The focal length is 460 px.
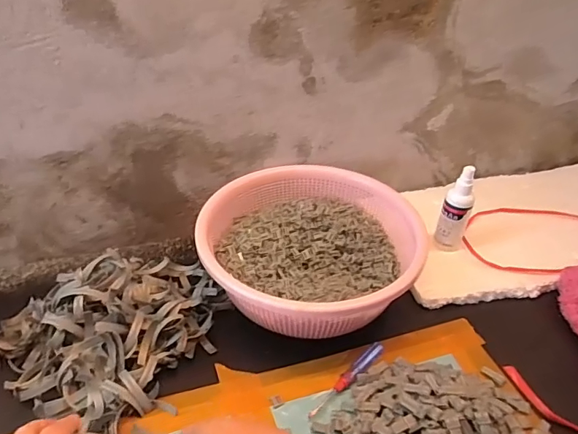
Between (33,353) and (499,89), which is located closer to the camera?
(33,353)

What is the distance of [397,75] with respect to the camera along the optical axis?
642mm

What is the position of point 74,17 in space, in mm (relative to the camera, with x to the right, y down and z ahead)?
(-229, -212, 492)

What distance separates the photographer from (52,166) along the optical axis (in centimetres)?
57.7

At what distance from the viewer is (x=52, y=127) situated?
1.805 ft

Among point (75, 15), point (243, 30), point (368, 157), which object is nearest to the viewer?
point (75, 15)

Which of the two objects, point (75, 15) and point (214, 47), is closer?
point (75, 15)

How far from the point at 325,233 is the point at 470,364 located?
0.787 ft

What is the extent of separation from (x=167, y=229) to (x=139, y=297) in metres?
0.169

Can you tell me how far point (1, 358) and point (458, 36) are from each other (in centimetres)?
68.8

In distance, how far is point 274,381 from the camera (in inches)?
20.11

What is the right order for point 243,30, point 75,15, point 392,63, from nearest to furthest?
point 75,15 < point 243,30 < point 392,63

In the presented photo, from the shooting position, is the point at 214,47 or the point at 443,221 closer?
the point at 214,47

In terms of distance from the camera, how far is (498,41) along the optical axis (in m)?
0.641

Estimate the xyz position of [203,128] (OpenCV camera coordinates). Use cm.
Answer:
(-11.3, -11.7, 60.9)

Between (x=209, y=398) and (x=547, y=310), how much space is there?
0.430 m

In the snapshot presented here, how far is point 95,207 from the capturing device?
2.066 ft

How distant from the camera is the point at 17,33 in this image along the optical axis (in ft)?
1.594

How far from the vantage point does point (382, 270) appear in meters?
0.596

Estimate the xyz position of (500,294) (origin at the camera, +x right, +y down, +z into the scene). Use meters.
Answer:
(0.275, 0.100, 0.602)

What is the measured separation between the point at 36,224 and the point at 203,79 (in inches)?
11.71

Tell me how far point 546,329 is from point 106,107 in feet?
1.977

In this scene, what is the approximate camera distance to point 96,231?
65.0 cm
